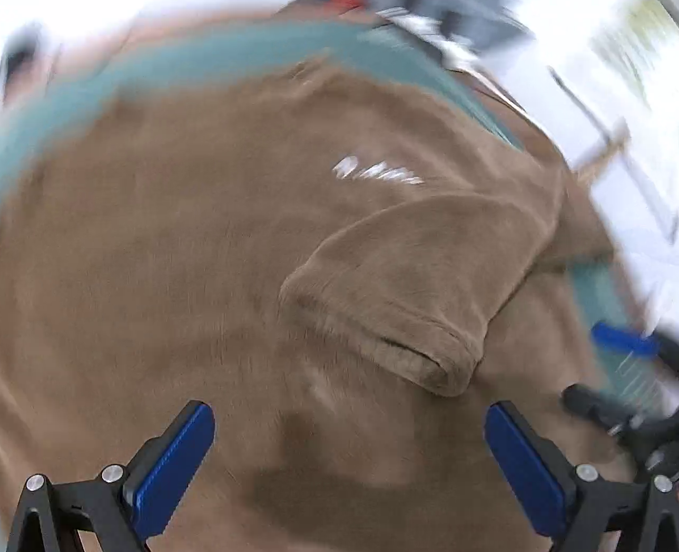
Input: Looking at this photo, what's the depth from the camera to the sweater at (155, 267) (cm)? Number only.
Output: 19.3
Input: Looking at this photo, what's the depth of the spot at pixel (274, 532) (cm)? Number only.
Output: 13.6
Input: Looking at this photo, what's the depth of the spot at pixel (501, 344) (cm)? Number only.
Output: 21.1
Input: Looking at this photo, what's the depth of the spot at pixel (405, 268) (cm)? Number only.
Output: 19.9
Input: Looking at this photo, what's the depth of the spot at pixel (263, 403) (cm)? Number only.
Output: 16.8
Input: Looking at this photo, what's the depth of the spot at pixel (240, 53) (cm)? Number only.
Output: 39.1
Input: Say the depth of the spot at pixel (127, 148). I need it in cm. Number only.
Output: 24.6
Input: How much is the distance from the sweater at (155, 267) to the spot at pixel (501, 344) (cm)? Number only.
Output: 24.8
